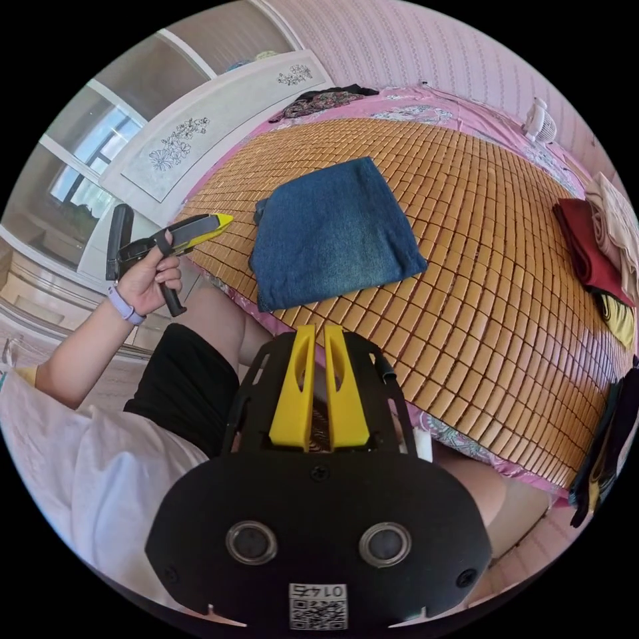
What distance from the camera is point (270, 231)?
0.296 m

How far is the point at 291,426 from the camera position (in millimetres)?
62

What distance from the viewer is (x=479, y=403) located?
178mm

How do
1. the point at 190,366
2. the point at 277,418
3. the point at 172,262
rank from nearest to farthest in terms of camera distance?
the point at 277,418
the point at 172,262
the point at 190,366

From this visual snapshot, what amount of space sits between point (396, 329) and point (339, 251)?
0.454 ft

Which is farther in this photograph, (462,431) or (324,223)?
(324,223)

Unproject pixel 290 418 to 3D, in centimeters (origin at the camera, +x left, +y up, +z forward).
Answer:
(1.1, -3.5, 6.4)

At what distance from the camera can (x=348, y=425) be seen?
0.062 m

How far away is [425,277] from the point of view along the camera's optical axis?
244 mm

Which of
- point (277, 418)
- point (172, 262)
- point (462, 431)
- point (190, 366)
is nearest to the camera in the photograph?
point (277, 418)

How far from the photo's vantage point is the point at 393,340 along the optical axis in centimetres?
23.9

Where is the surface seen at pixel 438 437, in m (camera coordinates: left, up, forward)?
(-0.170, -0.161, 0.207)

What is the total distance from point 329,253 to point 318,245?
0.078 feet

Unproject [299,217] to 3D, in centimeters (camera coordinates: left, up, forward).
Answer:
(3.6, 18.3, 28.9)

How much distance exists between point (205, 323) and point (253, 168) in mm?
622

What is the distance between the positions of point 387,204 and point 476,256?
0.166 m

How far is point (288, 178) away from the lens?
427mm

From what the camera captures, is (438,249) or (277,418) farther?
(438,249)

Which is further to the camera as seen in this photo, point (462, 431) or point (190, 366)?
point (190, 366)

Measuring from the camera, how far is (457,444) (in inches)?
7.58

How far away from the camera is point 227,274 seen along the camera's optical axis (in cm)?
39.3

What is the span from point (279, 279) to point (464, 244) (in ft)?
1.011

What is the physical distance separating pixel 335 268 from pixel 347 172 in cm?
21.0
